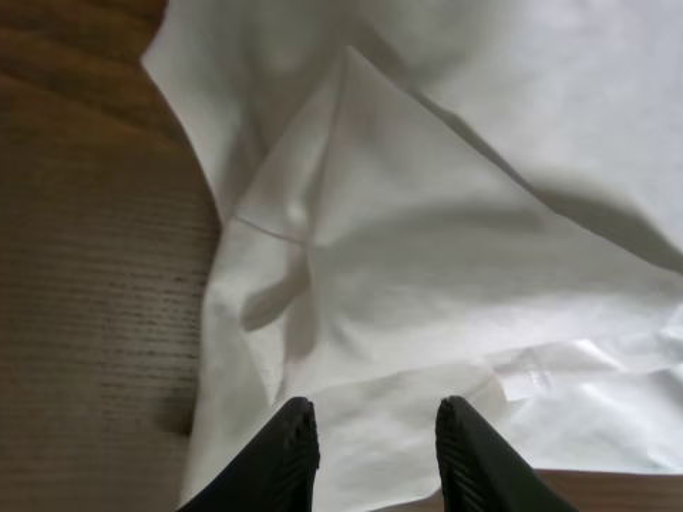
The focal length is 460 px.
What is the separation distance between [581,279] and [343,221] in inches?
4.30

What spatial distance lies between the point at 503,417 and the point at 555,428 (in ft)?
0.11

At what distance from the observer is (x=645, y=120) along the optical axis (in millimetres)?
184

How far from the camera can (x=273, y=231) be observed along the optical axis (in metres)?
0.16

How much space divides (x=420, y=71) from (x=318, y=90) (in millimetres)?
38

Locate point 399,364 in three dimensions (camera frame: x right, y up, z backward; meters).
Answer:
(0.024, -0.045, -0.190)

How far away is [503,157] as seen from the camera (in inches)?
7.02

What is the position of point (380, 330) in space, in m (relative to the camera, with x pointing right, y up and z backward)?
(0.015, -0.029, -0.179)

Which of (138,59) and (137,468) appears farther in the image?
(137,468)

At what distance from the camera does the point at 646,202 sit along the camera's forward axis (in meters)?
0.19

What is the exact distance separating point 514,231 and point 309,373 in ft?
0.33

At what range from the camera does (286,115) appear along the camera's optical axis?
162 mm

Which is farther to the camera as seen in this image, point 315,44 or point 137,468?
point 137,468

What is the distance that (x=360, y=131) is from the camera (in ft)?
0.54

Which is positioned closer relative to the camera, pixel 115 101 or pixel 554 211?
pixel 115 101

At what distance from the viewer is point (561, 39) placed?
0.17 meters

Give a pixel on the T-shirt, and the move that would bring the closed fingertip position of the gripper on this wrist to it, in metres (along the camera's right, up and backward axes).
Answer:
(403, 243), offset (0.017, 0.039, -0.081)

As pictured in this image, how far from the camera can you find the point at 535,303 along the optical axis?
19.1cm
